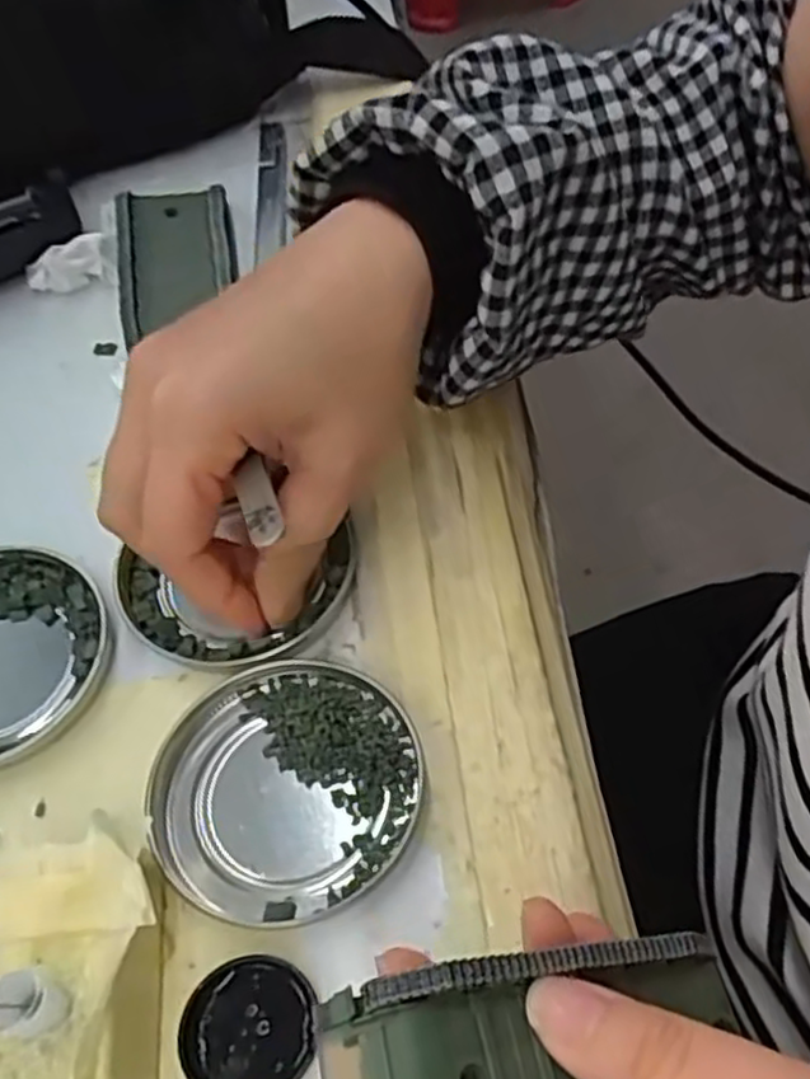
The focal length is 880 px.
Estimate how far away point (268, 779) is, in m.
0.256
